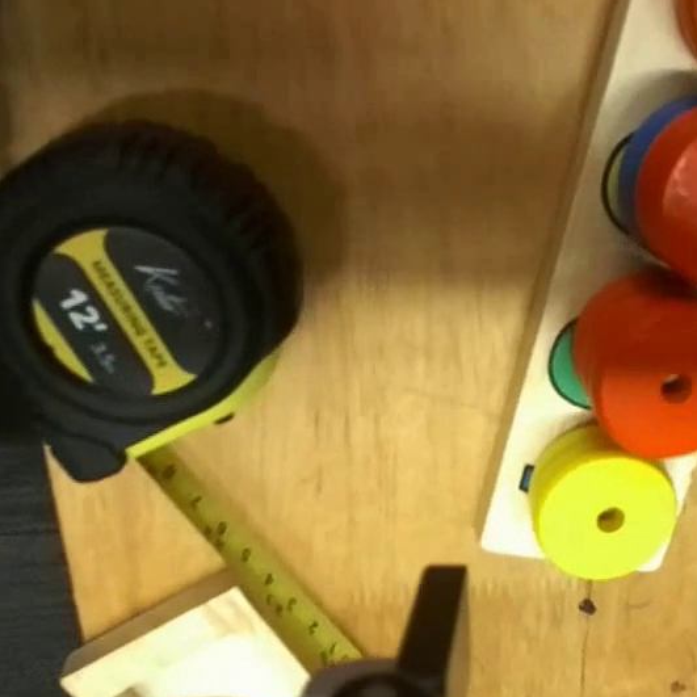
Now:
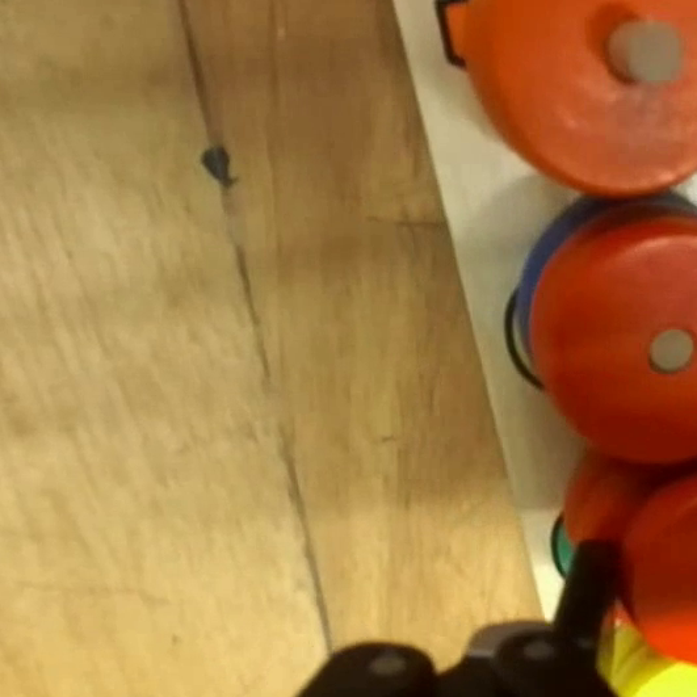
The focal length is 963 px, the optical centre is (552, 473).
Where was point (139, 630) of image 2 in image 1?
[473, 439]
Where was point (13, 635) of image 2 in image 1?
[387, 429]
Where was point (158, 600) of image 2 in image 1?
[493, 416]
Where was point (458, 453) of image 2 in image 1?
out of view
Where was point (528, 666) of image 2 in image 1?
on the gripper
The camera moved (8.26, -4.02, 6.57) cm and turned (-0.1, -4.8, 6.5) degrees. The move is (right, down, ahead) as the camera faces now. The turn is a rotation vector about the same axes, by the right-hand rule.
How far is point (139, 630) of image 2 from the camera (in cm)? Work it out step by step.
Match in image 1: (473, 439)
Lens distortion: small
Corrected for the turn = (473, 439) rotated by (0.1, 4.8, -6.5) degrees = (550, 442)
Shift in x = 550 − 139 = 411 px
Pixels from centre = 550 − 552 = -2 px
Depth = (focal length × move right − pixels from centre × move ahead) ÷ shift = (963 × 8.26 − (-2) × 6.57) ÷ 411 = (7954.38 − (-13.14)) ÷ 411 = 7967.52 ÷ 411 = 19.4 cm
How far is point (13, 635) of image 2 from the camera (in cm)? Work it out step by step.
Match in image 1: (387, 429)
Lens distortion: small
Corrected for the turn = (387, 429) rotated by (0.1, 4.8, -6.5) degrees = (465, 442)
Shift in x = 465 − 13 = 452 px
Pixels from centre = 465 − 552 = -87 px
Depth = (focal length × move right − pixels from centre × move ahead) ÷ shift = (963 × 8.26 − (-87) × 6.57) ÷ 452 = (7954.38 − (-571.59)) ÷ 452 = 8525.97 ÷ 452 = 18.9 cm
